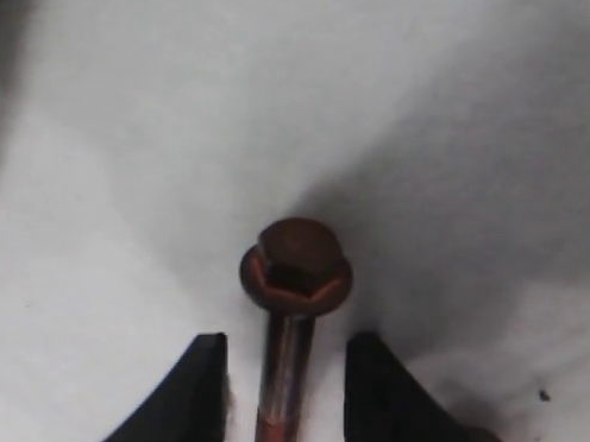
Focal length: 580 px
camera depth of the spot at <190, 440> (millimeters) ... 77
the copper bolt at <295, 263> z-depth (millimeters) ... 97
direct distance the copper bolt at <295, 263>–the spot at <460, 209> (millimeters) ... 29
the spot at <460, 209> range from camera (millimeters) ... 99
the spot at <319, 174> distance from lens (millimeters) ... 104
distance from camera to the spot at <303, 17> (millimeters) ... 91
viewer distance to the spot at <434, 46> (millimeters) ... 87
